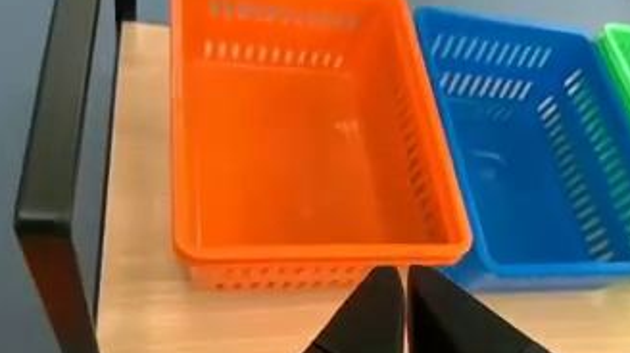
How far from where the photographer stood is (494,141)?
362mm

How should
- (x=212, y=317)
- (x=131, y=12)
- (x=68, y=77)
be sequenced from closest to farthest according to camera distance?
(x=68, y=77), (x=212, y=317), (x=131, y=12)

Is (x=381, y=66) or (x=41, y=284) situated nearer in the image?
(x=41, y=284)

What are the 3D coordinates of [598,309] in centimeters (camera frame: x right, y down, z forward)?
(14.9, 7.0, 31.4)

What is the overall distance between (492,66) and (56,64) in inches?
10.50

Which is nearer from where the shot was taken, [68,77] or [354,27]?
[68,77]

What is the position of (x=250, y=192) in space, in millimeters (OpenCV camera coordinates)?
(-30, 8, 302)

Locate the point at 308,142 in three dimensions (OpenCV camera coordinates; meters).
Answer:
(-0.003, -0.017, 0.328)

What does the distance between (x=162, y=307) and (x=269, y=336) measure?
0.151 feet

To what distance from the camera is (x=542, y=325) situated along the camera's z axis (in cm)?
30.0

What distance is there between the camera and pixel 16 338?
0.924 ft

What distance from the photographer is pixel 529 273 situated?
9.83 inches

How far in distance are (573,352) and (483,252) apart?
0.094 m

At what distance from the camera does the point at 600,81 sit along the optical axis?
339 millimetres

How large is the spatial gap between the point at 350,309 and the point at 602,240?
0.922 feet

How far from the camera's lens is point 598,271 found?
0.852 ft

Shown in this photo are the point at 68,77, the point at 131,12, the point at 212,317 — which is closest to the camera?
the point at 68,77

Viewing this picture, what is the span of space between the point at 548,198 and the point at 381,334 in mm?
299

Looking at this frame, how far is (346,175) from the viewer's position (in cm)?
32.2

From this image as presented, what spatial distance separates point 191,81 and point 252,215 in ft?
0.264

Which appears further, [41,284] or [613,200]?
[613,200]

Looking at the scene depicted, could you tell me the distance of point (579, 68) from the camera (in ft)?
1.166

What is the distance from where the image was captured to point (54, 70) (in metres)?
0.150
